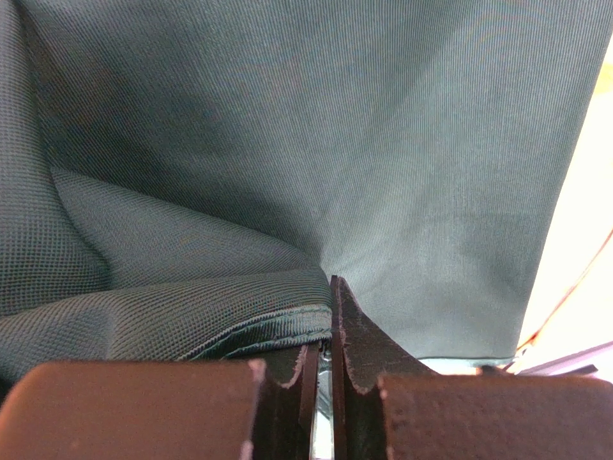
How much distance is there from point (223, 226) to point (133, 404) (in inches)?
3.61

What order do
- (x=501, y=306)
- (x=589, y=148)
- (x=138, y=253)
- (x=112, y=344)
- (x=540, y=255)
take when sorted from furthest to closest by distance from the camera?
1. (x=501, y=306)
2. (x=540, y=255)
3. (x=589, y=148)
4. (x=138, y=253)
5. (x=112, y=344)

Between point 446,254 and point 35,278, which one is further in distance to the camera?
point 446,254

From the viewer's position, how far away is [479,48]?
0.125 metres

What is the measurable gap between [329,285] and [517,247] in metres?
0.127

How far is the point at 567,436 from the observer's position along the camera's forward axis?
1.12 inches

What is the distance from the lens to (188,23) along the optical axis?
0.313 ft

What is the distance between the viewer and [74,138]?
0.342 ft

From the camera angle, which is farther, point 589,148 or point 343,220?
point 589,148

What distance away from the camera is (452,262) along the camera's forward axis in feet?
0.648

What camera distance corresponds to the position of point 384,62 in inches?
4.64

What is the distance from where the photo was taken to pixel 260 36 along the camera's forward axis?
0.335 feet

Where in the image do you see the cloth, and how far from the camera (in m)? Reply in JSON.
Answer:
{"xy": [346, 144], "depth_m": 0.131}

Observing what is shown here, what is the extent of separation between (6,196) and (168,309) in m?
0.041

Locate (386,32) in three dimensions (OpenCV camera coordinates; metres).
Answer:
(0.022, -0.054, 0.113)

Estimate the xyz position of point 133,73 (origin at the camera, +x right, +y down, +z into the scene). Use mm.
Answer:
(-40, -36, 99)

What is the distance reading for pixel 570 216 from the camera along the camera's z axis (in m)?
0.219

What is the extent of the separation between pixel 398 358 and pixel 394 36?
0.086 metres
